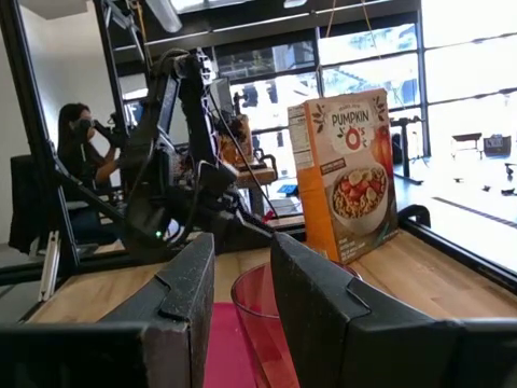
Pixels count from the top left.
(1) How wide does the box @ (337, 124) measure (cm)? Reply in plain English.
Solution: Something like 17.8 centimetres.
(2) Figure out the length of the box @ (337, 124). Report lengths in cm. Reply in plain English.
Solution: Around 28.7 centimetres, longest side.
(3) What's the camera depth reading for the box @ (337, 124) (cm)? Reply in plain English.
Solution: Approximately 61.3 centimetres.
